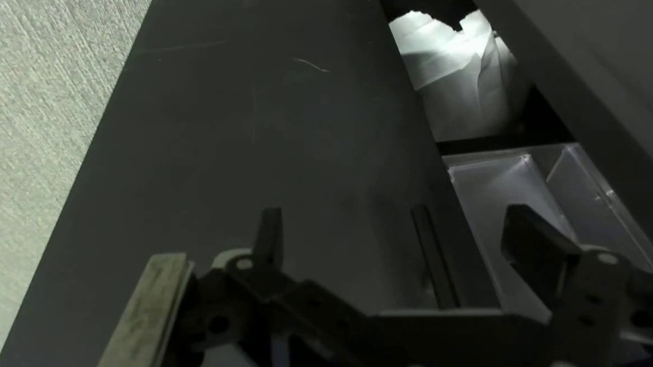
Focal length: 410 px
distance from camera to the spot at pixel (401, 352) = 0.076 m.
farther item, the spot at pixel (627, 183) vs the spot at pixel (233, 194) = The spot at pixel (233, 194).
sensor-to-spot at pixel (209, 9) distance = 0.498 m.
the spot at pixel (639, 164) depth from viewpoint = 0.170 m.
camera range to the spot at pixel (2, 293) = 1.437 m.
viewer distance to the spot at pixel (73, 293) = 0.270 m.
spatial distance the spot at pixel (639, 164) to the spot at pixel (209, 9) = 0.474 m.
est. distance the spot at pixel (627, 183) to the spot at pixel (2, 293) = 1.835 m.
